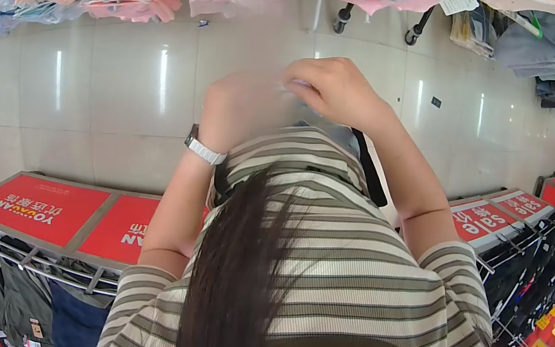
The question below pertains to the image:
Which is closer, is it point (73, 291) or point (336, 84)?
point (336, 84)

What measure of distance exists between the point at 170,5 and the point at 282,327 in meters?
0.962

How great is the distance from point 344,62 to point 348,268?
219mm

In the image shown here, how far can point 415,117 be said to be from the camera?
1.602 metres

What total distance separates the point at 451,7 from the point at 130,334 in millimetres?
638

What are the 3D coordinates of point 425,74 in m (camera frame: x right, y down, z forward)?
(1.003, -0.607, 1.501)

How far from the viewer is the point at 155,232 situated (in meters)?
0.368

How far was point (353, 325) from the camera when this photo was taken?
17.8 centimetres

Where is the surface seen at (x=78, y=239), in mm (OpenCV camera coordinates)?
(-747, 287, 803)

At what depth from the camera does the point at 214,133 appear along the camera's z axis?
1.044ft

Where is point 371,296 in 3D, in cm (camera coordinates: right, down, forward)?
(7.8, 10.3, 19.6)

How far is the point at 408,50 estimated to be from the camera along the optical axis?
1419 millimetres

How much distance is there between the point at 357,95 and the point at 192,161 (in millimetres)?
215

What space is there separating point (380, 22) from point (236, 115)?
1426 millimetres

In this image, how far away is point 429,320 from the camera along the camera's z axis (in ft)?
0.570

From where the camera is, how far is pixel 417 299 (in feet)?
0.636

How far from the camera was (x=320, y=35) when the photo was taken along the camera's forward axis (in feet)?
4.191

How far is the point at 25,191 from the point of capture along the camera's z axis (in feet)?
3.102

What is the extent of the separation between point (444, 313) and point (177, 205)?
34.0 centimetres
